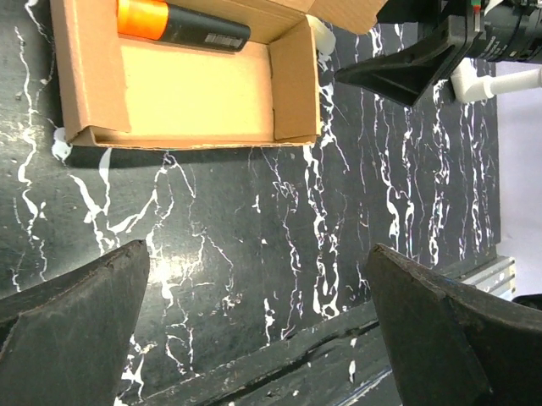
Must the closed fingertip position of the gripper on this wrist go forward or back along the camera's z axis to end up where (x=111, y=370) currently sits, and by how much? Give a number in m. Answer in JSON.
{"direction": "back", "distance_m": 0.037}

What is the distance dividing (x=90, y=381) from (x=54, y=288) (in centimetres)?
2.8

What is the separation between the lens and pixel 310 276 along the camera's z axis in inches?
14.60

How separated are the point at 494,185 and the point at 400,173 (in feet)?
1.105

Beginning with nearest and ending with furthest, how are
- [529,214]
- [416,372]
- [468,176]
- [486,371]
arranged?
[486,371] < [416,372] < [468,176] < [529,214]

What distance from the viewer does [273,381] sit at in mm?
345

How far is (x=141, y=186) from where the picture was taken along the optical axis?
10.19 inches

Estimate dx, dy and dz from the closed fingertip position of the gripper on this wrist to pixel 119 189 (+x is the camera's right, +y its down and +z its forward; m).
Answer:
(-0.098, -0.029, 0.100)

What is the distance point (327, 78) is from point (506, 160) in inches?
20.75

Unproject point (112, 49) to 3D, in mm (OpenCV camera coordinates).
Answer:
(-94, -91, 214)

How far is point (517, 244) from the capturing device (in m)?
0.733

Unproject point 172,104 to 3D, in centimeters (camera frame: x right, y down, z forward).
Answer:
(-7.3, -7.3, 27.1)

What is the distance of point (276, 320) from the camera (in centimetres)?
34.3

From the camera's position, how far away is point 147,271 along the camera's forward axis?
0.494 feet

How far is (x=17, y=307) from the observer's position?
7.9cm

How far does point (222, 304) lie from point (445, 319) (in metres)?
0.238

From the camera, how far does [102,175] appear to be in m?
0.241

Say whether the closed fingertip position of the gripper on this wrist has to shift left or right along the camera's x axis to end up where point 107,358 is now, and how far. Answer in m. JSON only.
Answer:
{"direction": "left", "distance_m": 0.044}

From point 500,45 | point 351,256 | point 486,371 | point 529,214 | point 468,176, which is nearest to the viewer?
point 486,371

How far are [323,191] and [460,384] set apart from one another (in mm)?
308

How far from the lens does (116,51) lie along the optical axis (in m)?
0.220

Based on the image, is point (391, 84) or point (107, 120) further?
point (391, 84)

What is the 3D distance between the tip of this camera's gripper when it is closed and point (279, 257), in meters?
0.198

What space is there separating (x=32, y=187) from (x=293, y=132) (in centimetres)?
20.0

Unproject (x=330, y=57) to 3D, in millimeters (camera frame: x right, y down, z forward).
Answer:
(63, -154, 389)

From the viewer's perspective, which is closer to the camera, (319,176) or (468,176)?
(319,176)

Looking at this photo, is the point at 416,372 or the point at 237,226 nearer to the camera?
the point at 416,372
